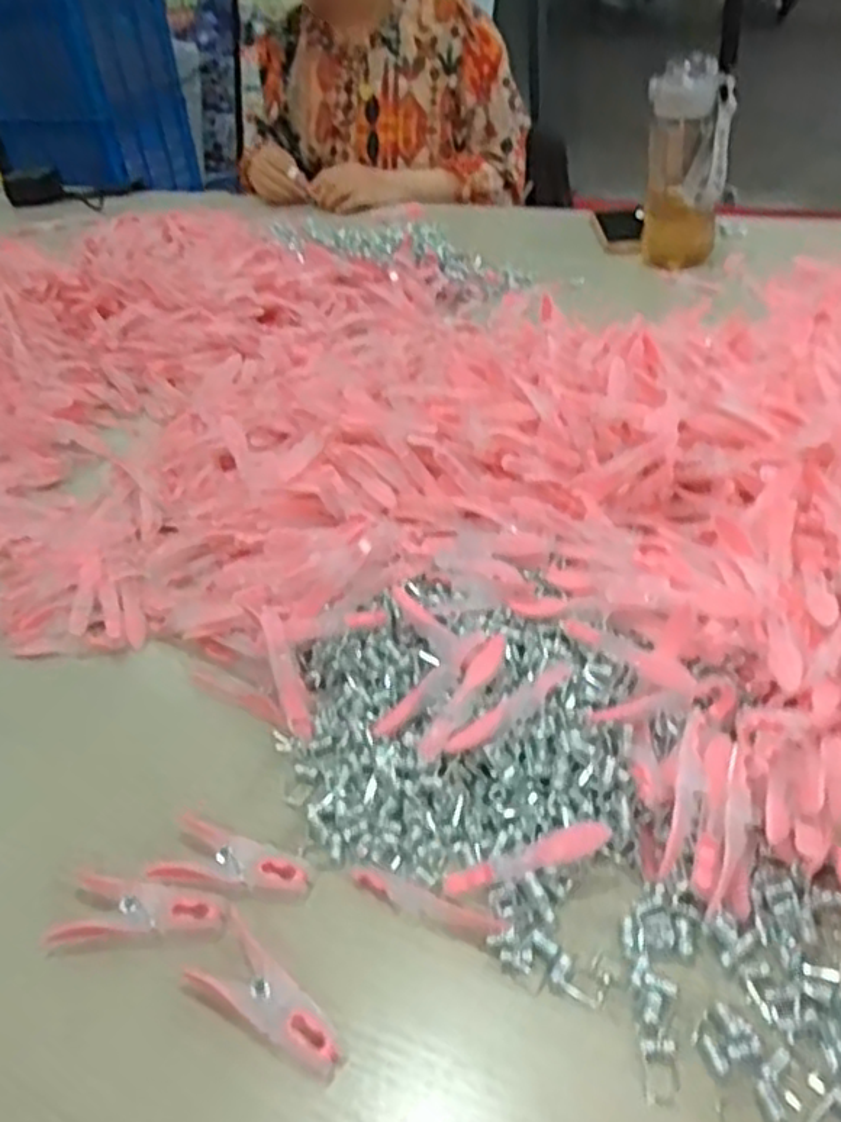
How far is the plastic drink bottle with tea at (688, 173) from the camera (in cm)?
97.3
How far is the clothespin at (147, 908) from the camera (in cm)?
40.6
